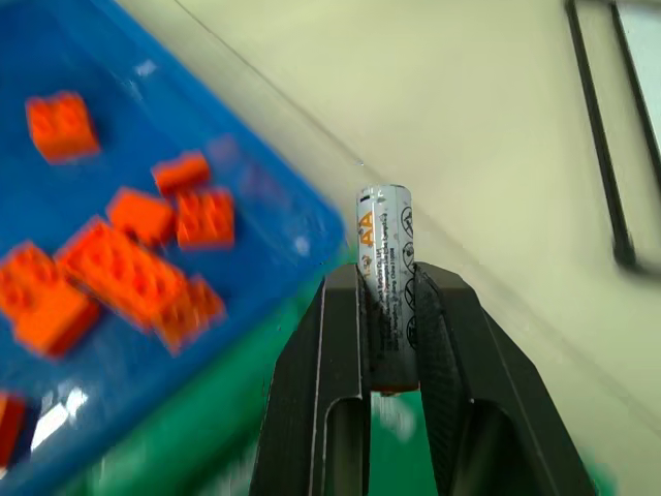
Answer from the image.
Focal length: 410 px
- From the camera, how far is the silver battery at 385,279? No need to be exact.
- Estimated at 4 inches.
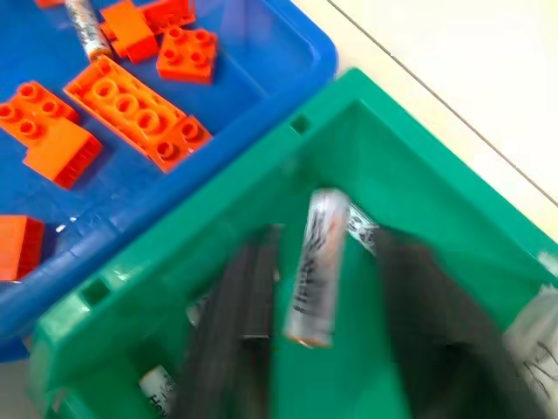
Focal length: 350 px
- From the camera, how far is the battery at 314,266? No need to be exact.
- Estimated at 5 inches.
